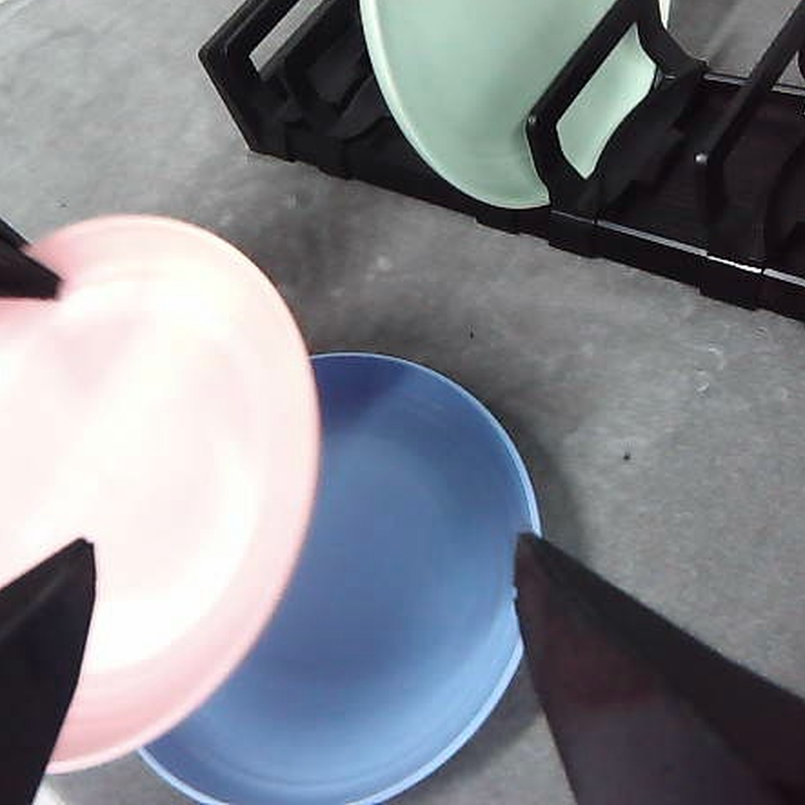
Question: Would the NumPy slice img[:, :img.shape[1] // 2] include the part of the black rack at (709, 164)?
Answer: no

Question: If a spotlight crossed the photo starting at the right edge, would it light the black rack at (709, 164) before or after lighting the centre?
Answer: before

